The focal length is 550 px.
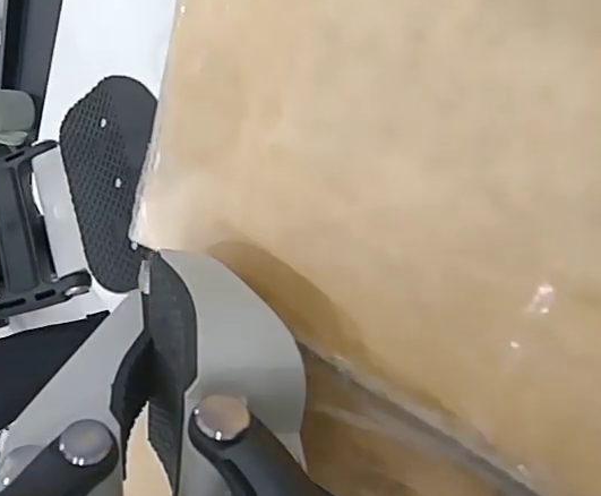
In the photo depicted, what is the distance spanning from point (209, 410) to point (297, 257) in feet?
0.15

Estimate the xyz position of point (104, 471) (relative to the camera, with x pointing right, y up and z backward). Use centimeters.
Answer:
(-2.8, -3.3, -7.5)

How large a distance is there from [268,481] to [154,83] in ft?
1.09

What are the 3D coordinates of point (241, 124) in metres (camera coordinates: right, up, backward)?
(-0.013, 0.027, -0.121)

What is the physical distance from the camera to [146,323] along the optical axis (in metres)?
0.11

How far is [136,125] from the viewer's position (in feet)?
0.46

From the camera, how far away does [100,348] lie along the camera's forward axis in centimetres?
9.9

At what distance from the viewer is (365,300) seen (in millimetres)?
114

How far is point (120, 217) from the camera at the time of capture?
0.459 feet

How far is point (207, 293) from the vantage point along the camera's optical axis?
10.1 centimetres

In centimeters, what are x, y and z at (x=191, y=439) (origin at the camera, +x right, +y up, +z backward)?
(-1.7, -3.0, -8.2)

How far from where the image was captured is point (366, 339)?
0.12m

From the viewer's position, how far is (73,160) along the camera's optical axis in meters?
0.14

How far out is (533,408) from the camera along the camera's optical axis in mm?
102
